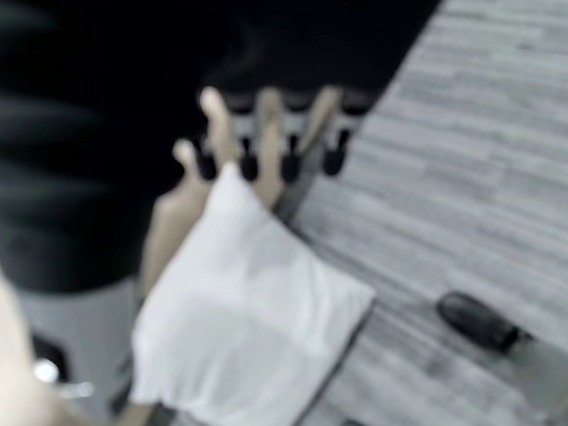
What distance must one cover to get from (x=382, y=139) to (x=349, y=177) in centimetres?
12.3

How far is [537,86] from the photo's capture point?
25.09 inches

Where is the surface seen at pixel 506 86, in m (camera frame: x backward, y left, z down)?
(-0.663, -0.483, -0.275)

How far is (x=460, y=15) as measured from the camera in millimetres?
759

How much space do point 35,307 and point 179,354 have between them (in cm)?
43.8

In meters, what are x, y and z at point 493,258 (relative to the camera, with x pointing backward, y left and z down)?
(-0.569, -0.399, 0.087)

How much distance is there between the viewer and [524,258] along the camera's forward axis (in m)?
0.55

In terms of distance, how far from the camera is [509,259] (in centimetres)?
56.0

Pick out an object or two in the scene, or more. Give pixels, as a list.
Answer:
- white cushion [247,327]

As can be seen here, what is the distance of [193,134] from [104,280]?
0.04 meters

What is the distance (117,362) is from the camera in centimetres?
7.5

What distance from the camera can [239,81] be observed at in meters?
0.08

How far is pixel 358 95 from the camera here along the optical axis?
0.325ft

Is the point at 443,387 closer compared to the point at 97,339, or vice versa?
the point at 97,339

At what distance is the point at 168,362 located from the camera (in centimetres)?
43.3

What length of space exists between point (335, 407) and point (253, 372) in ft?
0.69

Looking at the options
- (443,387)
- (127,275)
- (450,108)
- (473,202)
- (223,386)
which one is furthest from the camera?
(450,108)

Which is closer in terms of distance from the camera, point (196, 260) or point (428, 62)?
point (196, 260)
